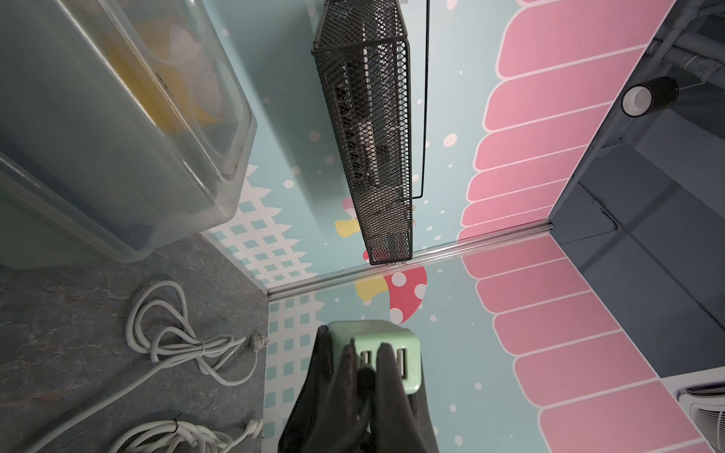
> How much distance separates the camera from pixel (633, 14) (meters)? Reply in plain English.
Maybe 0.423 m.
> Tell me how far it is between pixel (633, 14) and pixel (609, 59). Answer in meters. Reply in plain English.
Close to 0.065 m.
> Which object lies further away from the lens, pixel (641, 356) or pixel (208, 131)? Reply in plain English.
Pixel (641, 356) lies farther out.
